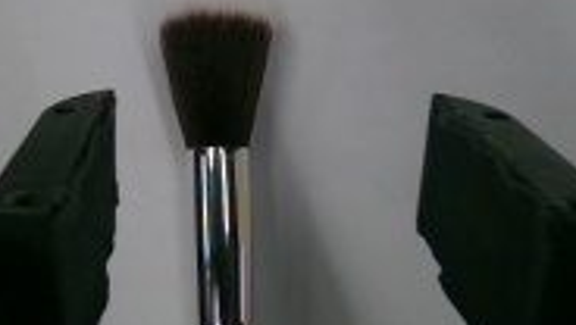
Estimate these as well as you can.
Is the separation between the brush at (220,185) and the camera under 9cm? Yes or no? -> no
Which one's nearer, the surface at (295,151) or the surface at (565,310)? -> the surface at (565,310)
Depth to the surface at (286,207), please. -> around 15.4cm
